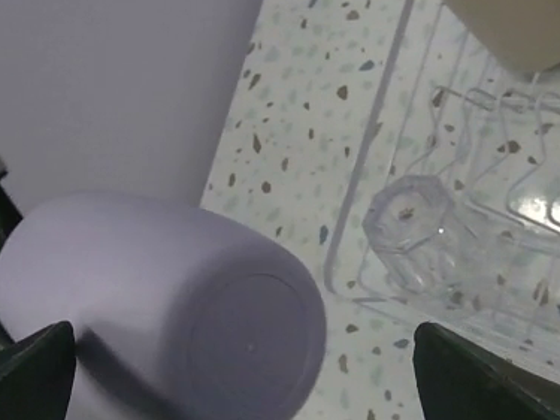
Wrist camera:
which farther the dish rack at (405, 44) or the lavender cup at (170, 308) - The dish rack.
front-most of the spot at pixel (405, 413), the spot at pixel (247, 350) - The spot at pixel (247, 350).
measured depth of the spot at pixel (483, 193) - 50.8 centimeters.
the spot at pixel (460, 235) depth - 40.8 centimeters.
